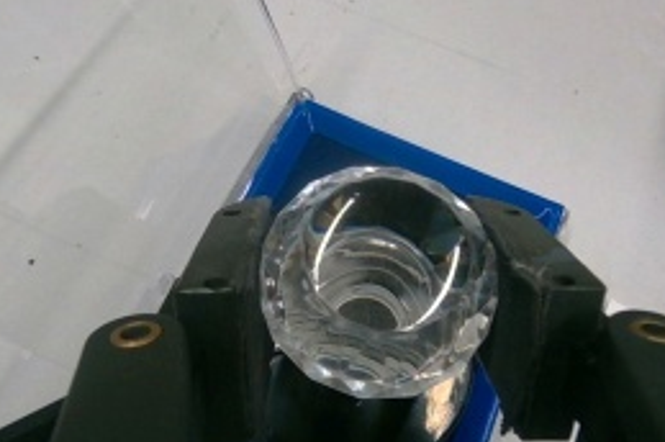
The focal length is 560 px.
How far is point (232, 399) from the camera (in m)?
0.085
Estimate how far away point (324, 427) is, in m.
0.109
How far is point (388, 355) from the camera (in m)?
0.093
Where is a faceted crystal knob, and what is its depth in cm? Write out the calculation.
Pixel: (378, 271)
Endpoints: (378, 168), (378, 397)
Size in the image = 397 − 168 = 229 px
Real size ≈ 4.1 cm
Distance from the camera = focal length × real size / size in the image = 560 × 4.1 / 229 = 10.0 cm
